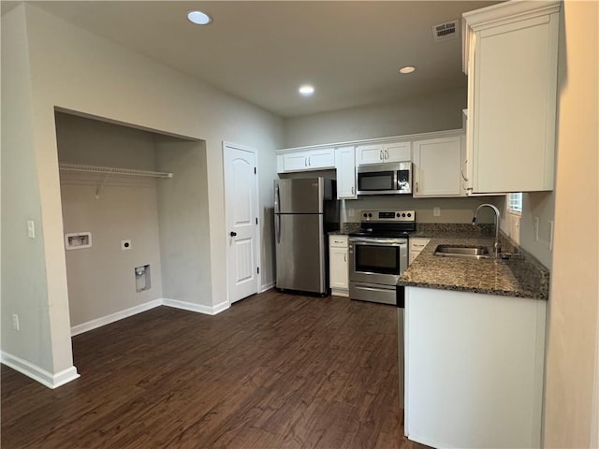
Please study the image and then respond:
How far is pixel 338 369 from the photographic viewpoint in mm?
2496

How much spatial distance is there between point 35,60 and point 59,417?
235cm

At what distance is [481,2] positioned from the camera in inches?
88.0

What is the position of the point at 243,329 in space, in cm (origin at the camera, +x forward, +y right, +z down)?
(332, -57, 109)

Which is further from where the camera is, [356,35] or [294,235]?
[294,235]

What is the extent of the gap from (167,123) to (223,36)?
3.32ft

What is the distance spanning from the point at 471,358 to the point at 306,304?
2.65 m

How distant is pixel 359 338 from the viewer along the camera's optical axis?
306cm

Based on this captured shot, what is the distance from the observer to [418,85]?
3852mm

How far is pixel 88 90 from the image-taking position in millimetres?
2504

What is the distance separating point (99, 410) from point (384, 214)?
3.68m

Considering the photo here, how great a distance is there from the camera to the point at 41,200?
88.4 inches

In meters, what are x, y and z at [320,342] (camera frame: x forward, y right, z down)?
(2.98, 0.19, 1.09)

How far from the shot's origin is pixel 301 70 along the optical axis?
3305mm

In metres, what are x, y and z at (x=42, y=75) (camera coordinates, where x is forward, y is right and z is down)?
(2.23, -1.78, -1.03)

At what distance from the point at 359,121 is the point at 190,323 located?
11.5ft

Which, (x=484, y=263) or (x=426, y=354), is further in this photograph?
(x=484, y=263)

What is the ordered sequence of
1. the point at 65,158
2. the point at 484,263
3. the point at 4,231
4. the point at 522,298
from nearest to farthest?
the point at 522,298
the point at 484,263
the point at 4,231
the point at 65,158

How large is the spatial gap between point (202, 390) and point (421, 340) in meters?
1.54

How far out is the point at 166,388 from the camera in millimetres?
2291

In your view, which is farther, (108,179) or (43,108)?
(108,179)

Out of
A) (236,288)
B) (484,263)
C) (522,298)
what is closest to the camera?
(522,298)

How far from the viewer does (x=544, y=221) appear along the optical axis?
5.53 ft
